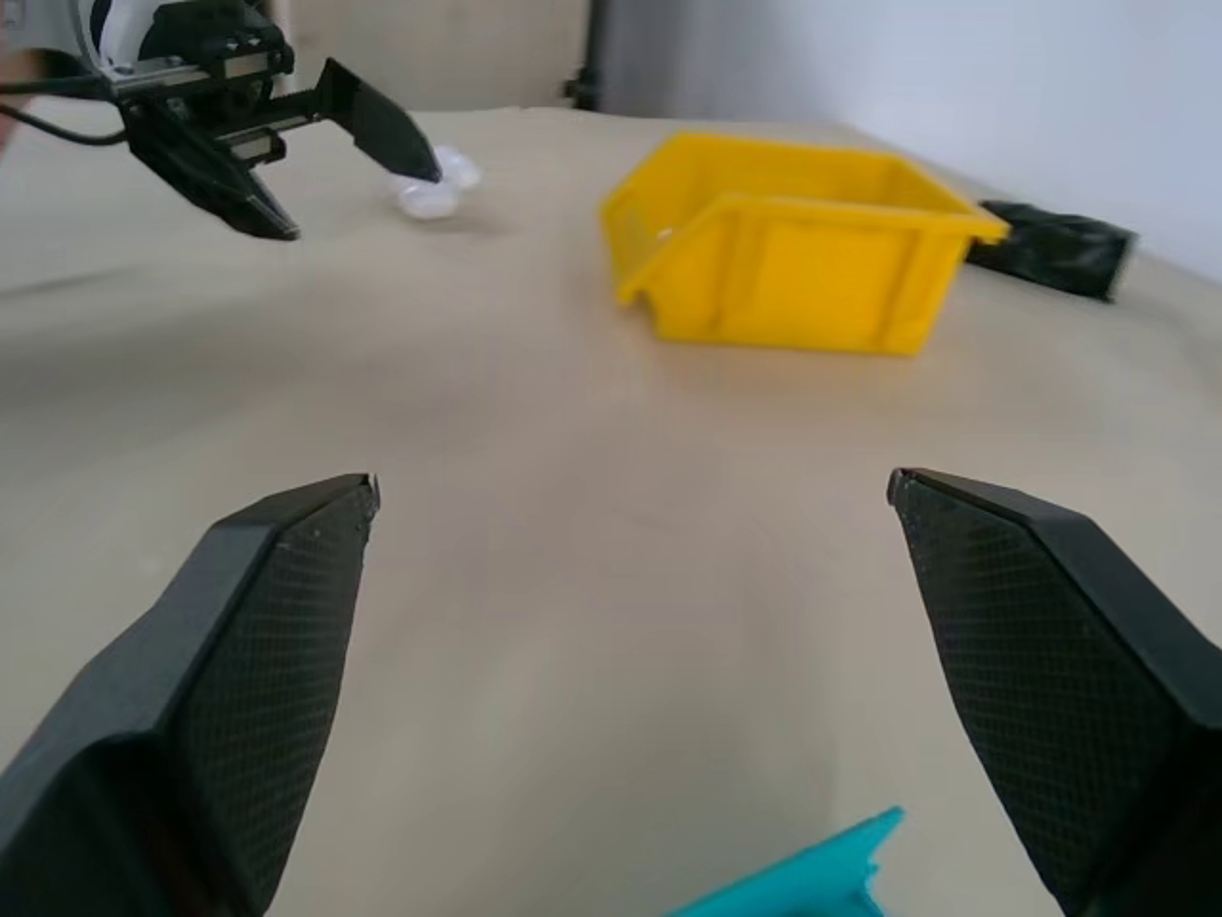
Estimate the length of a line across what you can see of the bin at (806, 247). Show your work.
Physical size ≈ 18.3 cm
Edge pixels: (604, 229), (960, 261)
Apparent size = √((960 - 604)² + (261 - 229)²) = 357 px
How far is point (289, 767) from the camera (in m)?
0.07
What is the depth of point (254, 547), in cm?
7.0
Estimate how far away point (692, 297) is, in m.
0.35
